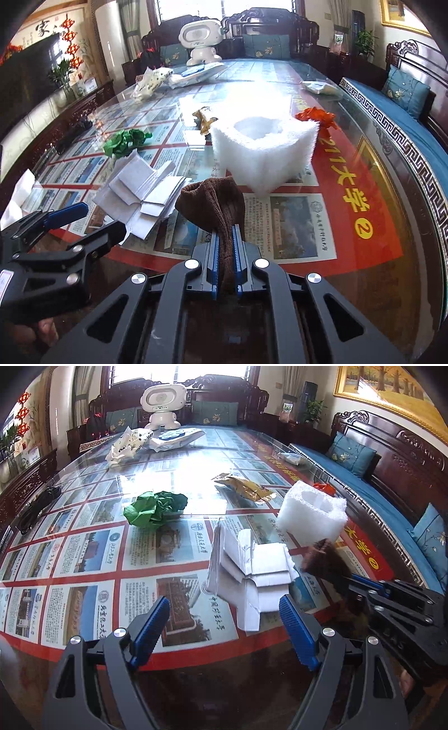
camera range to the brown knitted sock at 215,202: 11.9 cm.
distance camera to the white foam block at 263,148: 13.3 cm.
Euclidean distance the spot at pixel 156,117 to the brown knitted sock at 215,202: 29.2 cm.
